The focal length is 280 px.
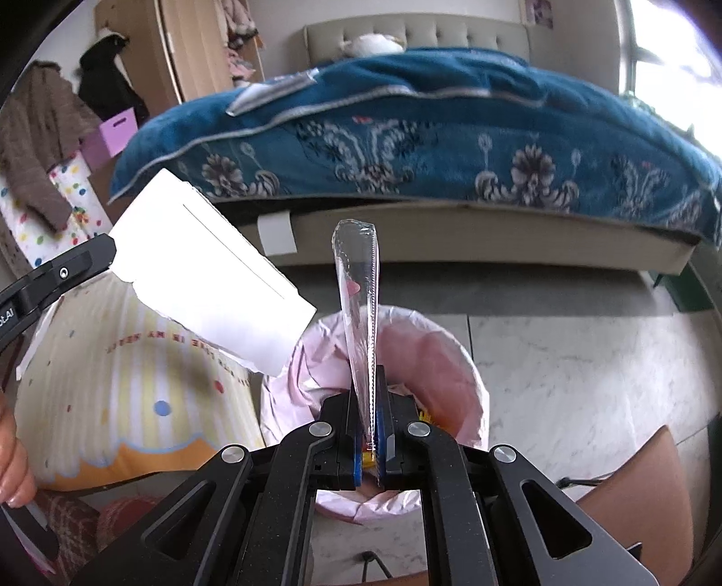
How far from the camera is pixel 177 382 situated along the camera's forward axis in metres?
0.197

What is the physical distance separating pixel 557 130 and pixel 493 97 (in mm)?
129

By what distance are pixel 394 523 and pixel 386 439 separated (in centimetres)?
49.2

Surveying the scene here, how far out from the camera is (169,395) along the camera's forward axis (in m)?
0.181

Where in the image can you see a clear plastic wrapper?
[358,288]

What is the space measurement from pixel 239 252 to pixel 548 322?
74.5 centimetres

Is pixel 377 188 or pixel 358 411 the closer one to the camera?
pixel 358 411

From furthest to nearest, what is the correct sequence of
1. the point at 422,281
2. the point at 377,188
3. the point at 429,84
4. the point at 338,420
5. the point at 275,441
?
1. the point at 422,281
2. the point at 377,188
3. the point at 429,84
4. the point at 275,441
5. the point at 338,420

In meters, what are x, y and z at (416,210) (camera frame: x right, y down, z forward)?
(0.105, -0.194, 0.533)

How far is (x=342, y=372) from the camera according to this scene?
42.7 centimetres

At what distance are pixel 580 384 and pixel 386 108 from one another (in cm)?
71.7

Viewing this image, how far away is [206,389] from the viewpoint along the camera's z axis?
0.221m

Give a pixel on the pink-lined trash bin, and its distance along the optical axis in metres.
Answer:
[469, 360], 0.312 metres

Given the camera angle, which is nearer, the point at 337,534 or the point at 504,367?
the point at 337,534

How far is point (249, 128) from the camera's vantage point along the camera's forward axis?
0.371 m

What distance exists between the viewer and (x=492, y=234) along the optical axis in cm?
55.2

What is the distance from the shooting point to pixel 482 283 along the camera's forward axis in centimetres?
75.2

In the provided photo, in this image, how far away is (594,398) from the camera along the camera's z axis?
47.6 cm

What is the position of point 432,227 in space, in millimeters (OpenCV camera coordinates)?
(143, -167, 563)
